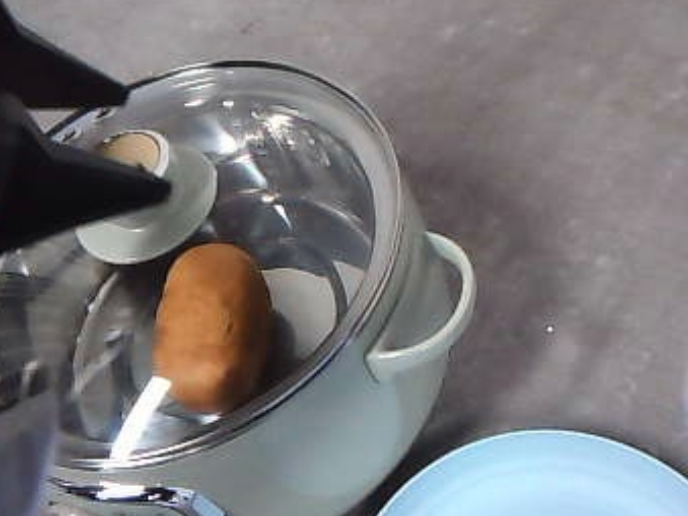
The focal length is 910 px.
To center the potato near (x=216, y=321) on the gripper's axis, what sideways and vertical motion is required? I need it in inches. Move 3.2 in left and 5.8 in down.
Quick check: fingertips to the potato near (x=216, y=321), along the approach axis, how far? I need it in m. Approximately 0.297 m.
